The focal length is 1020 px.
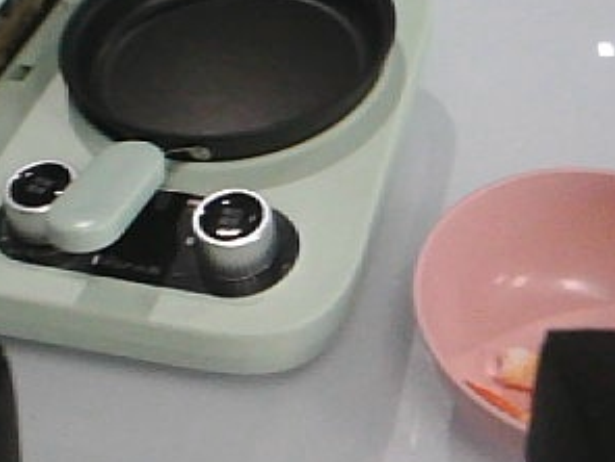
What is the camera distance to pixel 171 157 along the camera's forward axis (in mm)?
450

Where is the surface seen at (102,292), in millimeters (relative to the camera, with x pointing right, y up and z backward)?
(-81, -24, -405)

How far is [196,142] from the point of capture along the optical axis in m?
0.44

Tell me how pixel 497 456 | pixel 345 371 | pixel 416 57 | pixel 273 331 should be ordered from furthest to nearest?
pixel 416 57
pixel 345 371
pixel 497 456
pixel 273 331

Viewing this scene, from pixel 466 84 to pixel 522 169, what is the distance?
0.234 feet

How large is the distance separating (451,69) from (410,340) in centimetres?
18.9

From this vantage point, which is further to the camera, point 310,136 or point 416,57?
point 416,57

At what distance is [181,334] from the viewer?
0.39m

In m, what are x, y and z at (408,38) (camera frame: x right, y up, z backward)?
(0.050, 0.095, -0.501)

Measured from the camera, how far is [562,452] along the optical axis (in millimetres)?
101

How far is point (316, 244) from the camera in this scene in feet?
1.36

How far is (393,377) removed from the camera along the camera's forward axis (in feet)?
1.45

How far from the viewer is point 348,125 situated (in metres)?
0.46

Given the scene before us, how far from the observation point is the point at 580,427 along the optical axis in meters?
0.10

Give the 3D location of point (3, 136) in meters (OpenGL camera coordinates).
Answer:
(-0.143, 0.044, -0.473)

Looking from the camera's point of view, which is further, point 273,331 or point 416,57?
point 416,57

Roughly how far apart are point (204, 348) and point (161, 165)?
7.4cm

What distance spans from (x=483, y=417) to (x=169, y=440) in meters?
0.13

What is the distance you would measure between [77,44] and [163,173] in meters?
0.12

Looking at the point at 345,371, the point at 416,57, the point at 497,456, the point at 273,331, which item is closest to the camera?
the point at 273,331

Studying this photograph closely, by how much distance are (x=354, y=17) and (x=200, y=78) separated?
8.6 centimetres

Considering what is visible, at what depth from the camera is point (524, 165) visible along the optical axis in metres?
0.52
